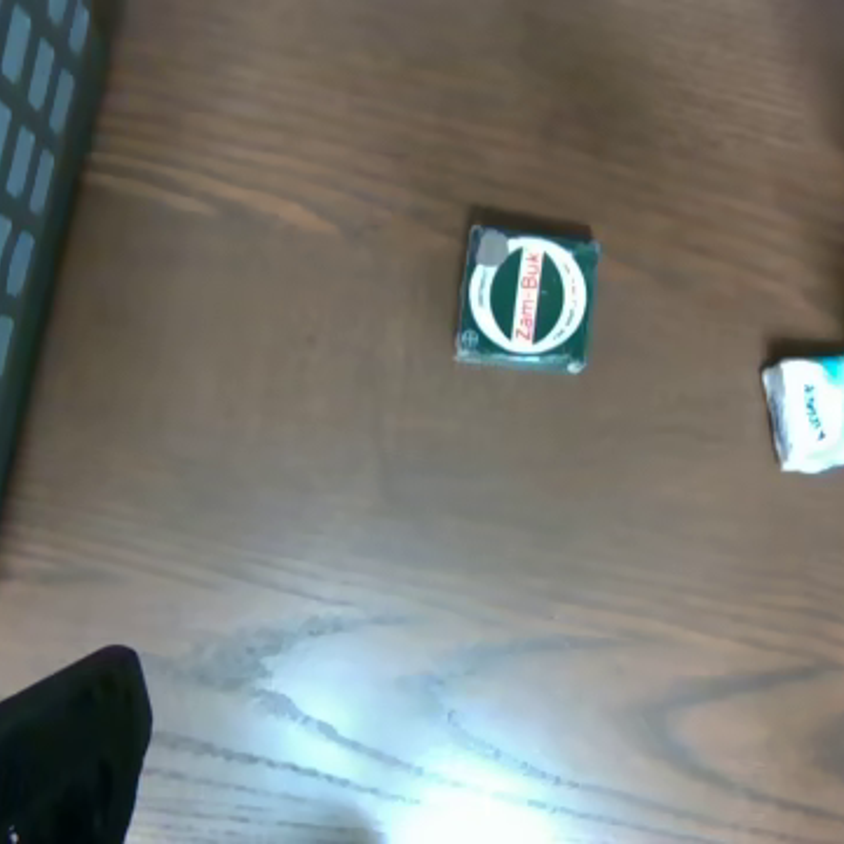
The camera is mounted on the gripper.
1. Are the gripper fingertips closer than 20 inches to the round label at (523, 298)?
yep
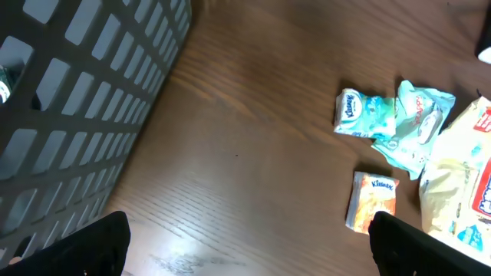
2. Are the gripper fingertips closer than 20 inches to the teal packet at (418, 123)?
yep
